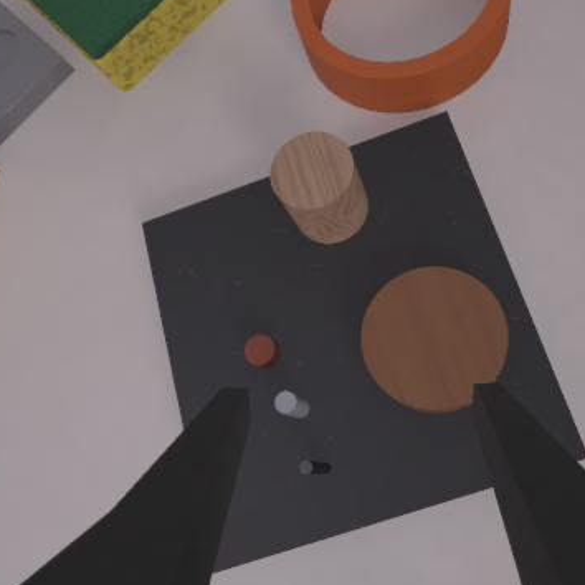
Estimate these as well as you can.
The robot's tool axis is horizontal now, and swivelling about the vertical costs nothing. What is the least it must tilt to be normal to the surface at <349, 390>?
90 deg

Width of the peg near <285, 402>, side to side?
0.8cm

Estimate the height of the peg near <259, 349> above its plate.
0.8cm

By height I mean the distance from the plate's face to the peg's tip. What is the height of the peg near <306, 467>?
2.7cm

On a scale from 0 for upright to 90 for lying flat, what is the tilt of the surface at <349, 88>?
0 deg

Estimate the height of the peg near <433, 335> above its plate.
1.1cm

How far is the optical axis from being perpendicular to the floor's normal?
67 deg

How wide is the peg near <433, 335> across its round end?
5.1cm

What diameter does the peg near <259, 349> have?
1.2cm

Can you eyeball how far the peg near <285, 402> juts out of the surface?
1.8cm

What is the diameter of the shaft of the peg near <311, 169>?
3.0cm

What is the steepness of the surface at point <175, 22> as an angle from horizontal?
90 deg

